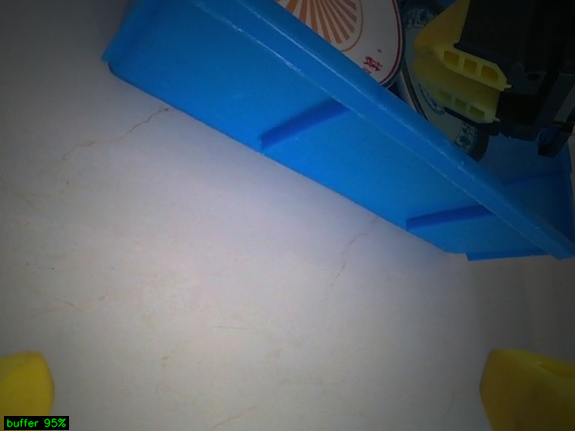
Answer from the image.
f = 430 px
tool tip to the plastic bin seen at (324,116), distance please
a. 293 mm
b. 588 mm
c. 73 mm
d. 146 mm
d
